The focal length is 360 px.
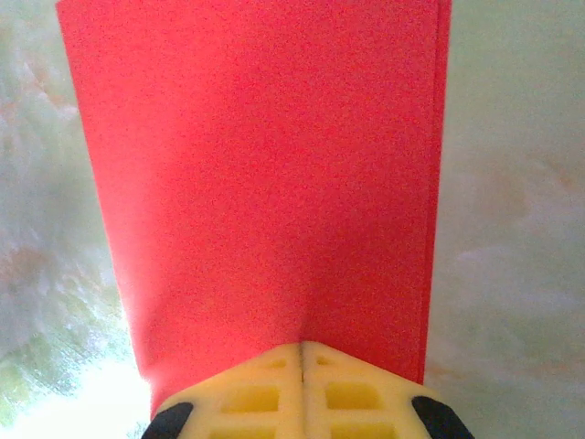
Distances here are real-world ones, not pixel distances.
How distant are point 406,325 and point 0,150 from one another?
0.559 ft

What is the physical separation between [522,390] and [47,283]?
17.9 cm

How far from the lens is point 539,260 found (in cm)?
6.3

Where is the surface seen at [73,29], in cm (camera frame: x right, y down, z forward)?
(-6.6, -5.7, 10.5)

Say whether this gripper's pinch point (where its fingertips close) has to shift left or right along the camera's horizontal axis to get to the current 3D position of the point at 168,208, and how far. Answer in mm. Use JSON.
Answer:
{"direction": "left", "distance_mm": 39}

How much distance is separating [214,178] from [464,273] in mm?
62

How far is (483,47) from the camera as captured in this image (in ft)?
0.192

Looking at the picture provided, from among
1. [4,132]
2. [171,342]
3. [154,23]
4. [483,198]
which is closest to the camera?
[483,198]

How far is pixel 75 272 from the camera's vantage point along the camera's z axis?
0.143 m

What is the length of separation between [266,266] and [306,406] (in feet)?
0.123

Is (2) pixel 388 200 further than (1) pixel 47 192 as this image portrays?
No

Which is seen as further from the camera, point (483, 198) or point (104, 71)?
point (104, 71)

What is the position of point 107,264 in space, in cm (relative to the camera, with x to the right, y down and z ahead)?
(-6.9, 1.6, 13.0)

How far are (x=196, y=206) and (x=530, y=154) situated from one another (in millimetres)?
77

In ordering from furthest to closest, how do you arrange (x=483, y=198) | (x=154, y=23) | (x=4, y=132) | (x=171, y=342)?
(x=4, y=132) → (x=171, y=342) → (x=154, y=23) → (x=483, y=198)

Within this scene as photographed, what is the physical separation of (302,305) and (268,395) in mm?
24

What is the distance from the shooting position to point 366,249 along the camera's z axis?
77 millimetres

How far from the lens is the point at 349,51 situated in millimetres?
68

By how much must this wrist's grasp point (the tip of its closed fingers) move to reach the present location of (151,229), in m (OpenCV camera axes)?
(-0.046, -0.034, 0.018)

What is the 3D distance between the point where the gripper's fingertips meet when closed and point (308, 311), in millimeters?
14

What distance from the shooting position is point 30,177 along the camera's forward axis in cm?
14.1

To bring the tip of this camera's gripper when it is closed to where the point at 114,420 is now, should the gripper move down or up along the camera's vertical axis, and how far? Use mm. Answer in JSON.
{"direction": "down", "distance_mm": 55}

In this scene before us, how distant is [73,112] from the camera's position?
11.6cm

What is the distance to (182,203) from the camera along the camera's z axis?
0.100 m

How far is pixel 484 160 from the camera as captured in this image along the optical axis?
63 mm

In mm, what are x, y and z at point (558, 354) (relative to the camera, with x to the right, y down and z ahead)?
(49, 25, 65)

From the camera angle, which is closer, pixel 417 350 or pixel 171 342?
pixel 417 350
